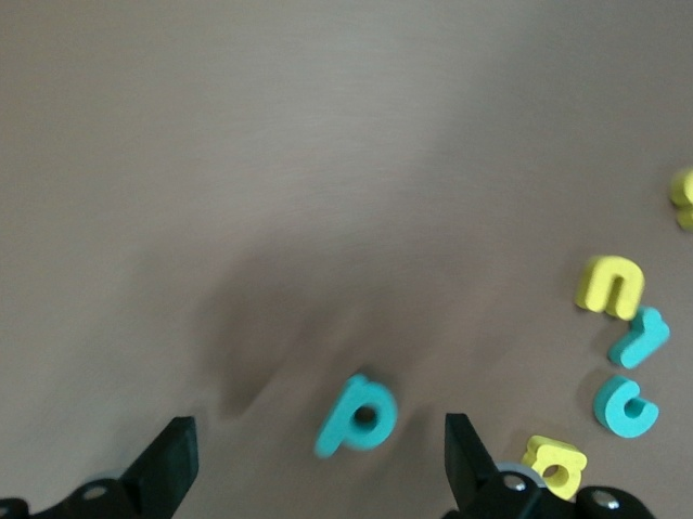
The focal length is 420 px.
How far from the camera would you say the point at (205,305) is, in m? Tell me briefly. Measured from the camera, the point at (205,305) is 0.160 m away.
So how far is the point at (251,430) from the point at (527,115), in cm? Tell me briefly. The distance of the point at (251,430) from the point at (527,115) is about 16.9 cm.
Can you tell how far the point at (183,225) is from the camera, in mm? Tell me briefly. The point at (183,225) has a depth from the camera of 157 mm.
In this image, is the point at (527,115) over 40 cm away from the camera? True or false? false
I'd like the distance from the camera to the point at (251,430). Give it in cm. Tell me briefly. In this image, the depth of the point at (251,430) is roughly 16.5 cm.
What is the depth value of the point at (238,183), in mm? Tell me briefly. The point at (238,183) is at a depth of 159 mm.
